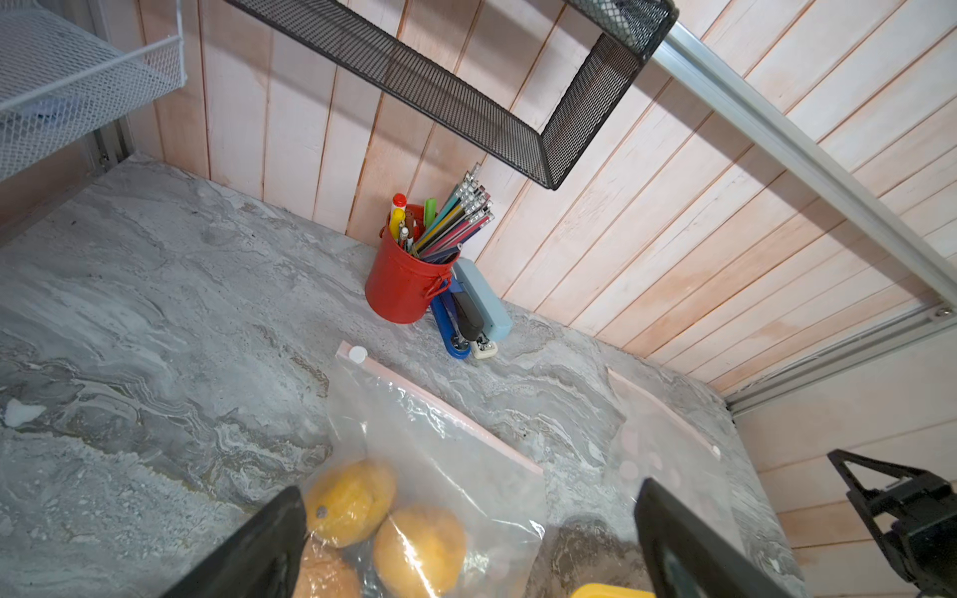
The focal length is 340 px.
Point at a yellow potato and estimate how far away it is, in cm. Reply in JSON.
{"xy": [420, 538], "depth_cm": 25.2}
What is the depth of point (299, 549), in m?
0.091
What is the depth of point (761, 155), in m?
0.410
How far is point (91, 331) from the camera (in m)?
0.296
